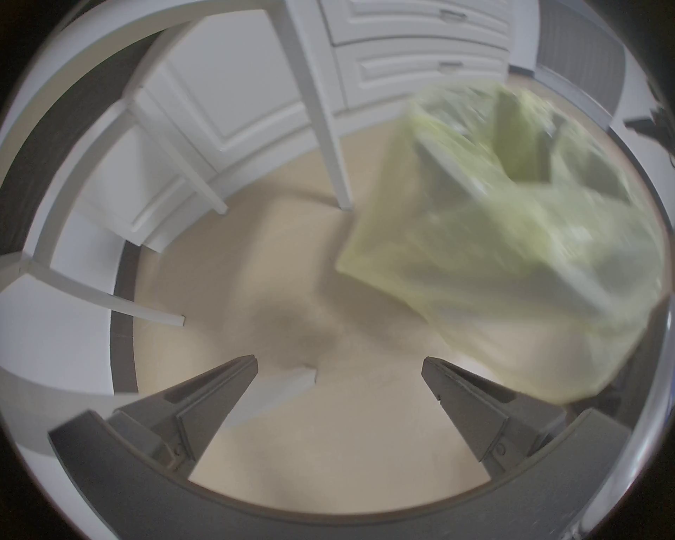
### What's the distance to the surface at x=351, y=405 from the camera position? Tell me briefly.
Seen from the camera, the surface at x=351, y=405 lies at a depth of 23.7 cm.

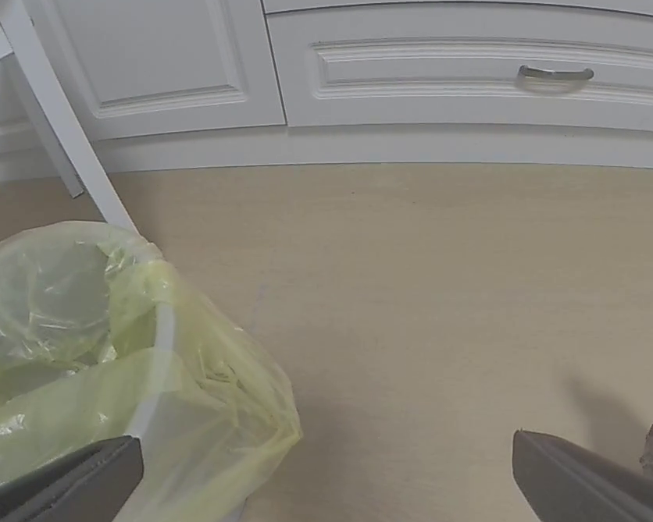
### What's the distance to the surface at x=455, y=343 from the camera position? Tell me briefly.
Seen from the camera, the surface at x=455, y=343 lies at a depth of 43.3 cm.

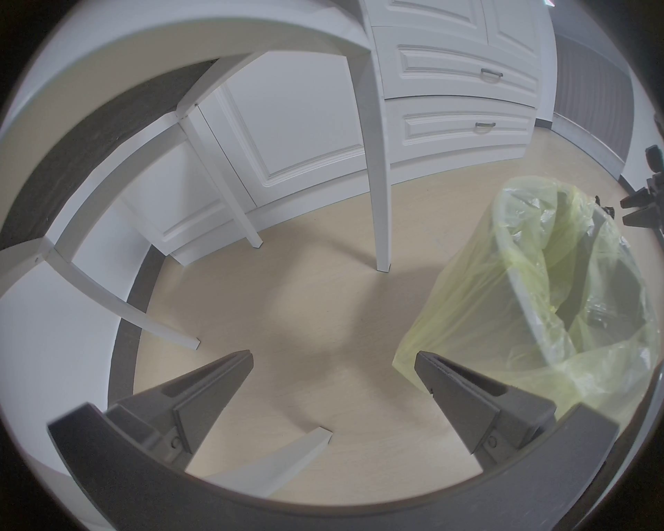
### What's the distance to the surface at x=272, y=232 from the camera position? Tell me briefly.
Seen from the camera, the surface at x=272, y=232 lies at a depth of 53.8 cm.

